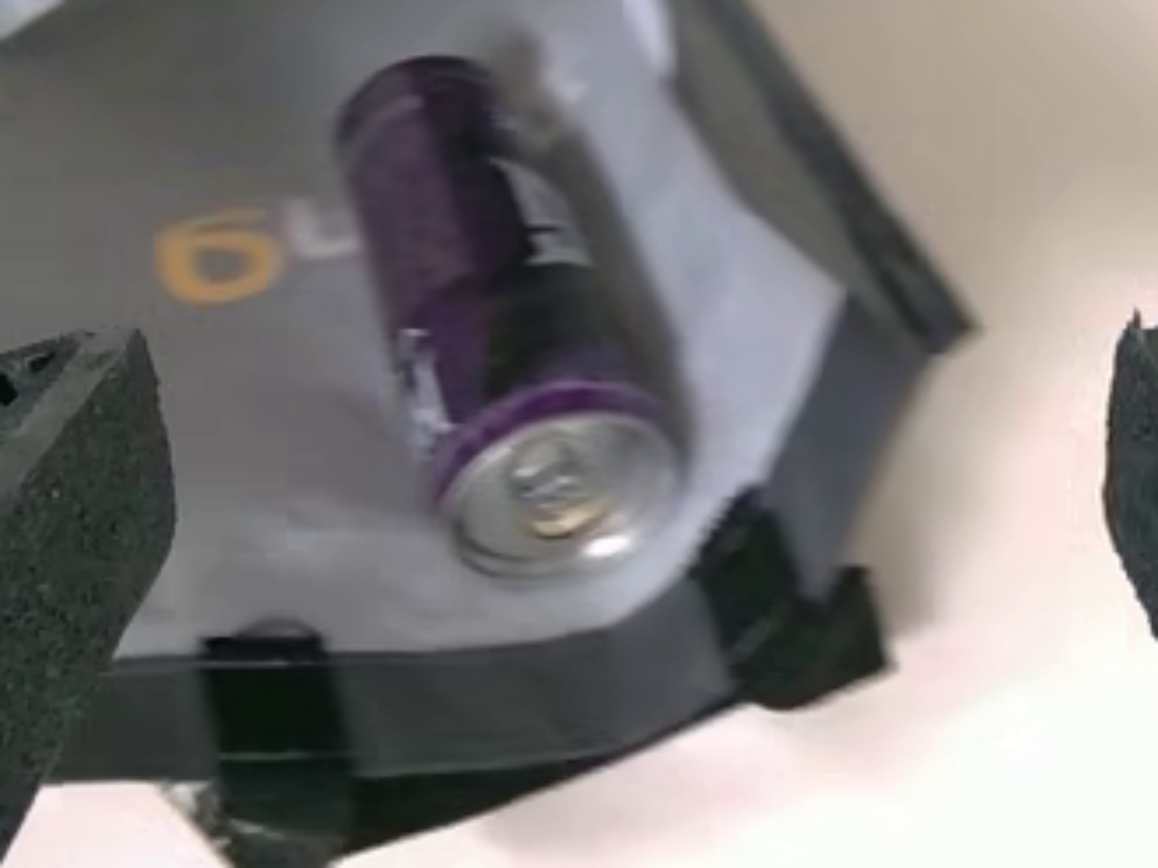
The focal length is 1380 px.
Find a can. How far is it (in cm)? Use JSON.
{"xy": [537, 428], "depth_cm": 31.1}
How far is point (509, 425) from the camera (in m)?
0.311
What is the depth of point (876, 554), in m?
0.363
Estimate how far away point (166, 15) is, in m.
0.491
